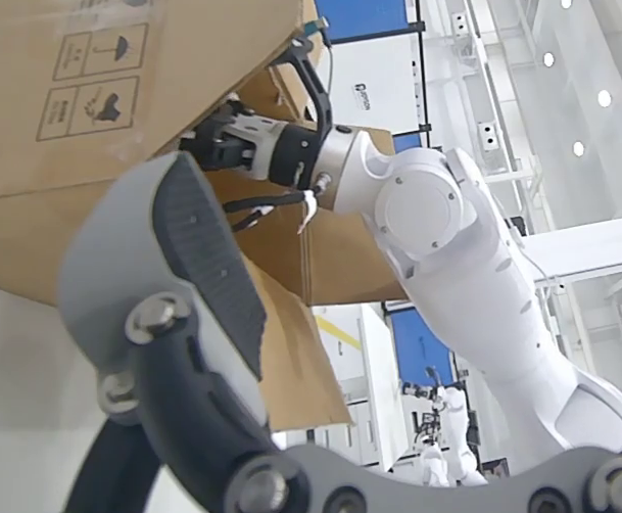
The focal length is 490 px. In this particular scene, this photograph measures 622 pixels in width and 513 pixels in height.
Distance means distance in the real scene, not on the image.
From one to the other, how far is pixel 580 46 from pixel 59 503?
6600 mm

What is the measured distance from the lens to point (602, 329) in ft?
20.043

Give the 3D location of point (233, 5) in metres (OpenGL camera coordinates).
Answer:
(-0.037, 0.114, -0.224)

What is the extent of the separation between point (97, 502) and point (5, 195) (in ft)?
0.750

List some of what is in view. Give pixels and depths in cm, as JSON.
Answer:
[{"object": "box", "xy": [39, 67], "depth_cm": 29.5}]

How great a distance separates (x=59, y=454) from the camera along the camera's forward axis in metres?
0.429

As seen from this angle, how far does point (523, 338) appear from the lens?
0.410m

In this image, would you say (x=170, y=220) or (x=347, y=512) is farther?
(x=170, y=220)

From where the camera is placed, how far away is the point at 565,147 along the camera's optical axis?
5957 millimetres

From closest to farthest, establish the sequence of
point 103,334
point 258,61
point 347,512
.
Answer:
1. point 347,512
2. point 103,334
3. point 258,61

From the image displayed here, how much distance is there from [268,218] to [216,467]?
50.1 centimetres

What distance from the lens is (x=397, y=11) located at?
2.956m

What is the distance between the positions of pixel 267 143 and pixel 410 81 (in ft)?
11.558

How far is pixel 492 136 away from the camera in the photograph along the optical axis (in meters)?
6.379

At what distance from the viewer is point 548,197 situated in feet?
20.189

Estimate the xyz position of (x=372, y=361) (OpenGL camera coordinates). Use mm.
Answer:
(237, -397, -1951)

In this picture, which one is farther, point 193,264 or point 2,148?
point 2,148

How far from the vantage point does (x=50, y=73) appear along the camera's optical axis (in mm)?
292
